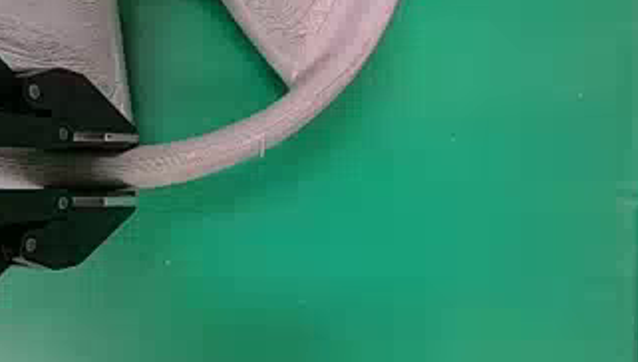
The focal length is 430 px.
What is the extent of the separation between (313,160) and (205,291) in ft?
0.395

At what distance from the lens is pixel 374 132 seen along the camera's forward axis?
324 millimetres

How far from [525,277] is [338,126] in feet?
0.665

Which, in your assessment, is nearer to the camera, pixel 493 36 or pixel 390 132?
pixel 390 132

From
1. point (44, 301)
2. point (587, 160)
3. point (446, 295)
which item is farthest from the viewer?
point (587, 160)

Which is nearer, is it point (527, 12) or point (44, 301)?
point (44, 301)

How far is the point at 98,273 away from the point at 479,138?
0.299 meters

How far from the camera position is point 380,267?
326mm

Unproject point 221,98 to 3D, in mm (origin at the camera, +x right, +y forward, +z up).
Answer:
(-70, 307, 60)

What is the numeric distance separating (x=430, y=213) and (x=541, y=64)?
0.164 meters

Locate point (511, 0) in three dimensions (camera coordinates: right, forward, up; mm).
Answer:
(159, 352, 149)

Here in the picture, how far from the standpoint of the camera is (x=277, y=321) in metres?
0.315

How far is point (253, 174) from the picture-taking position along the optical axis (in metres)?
0.307

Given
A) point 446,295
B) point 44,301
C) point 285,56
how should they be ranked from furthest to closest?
point 446,295 > point 44,301 > point 285,56

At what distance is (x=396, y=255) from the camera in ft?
1.077

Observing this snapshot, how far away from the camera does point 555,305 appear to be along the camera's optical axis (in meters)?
0.373

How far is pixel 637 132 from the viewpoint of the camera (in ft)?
1.333

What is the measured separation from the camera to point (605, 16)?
1.270ft

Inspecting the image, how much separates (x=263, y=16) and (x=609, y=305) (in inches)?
16.02

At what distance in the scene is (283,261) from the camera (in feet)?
1.029

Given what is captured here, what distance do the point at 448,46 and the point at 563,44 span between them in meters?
0.116

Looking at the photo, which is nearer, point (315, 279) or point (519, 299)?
point (315, 279)

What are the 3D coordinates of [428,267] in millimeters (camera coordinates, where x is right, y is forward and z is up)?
(84, 334, -66)
